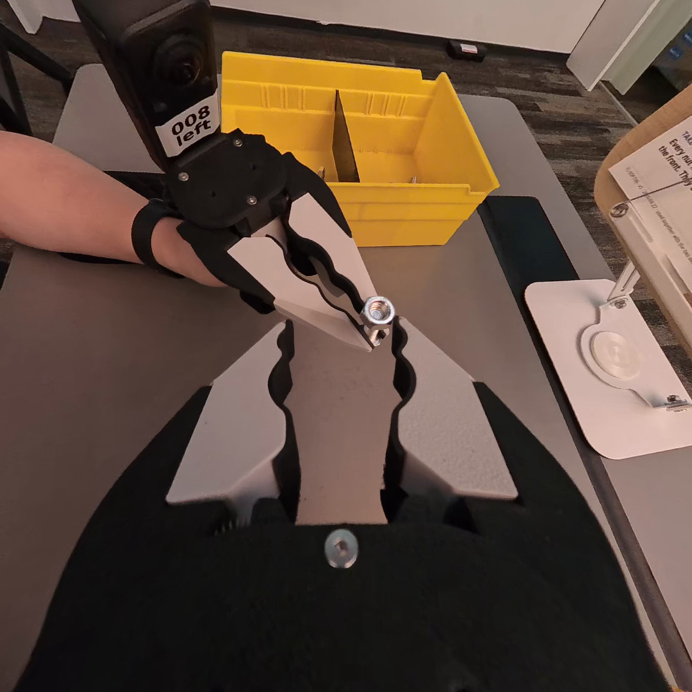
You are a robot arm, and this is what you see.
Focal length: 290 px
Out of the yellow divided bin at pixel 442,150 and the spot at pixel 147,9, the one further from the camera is the yellow divided bin at pixel 442,150.
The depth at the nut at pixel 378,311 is 16 cm.
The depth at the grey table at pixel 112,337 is 29 cm.
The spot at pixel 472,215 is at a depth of 44 cm.
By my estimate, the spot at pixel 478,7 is 207 cm from the camera.
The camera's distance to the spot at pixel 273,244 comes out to 17 cm.
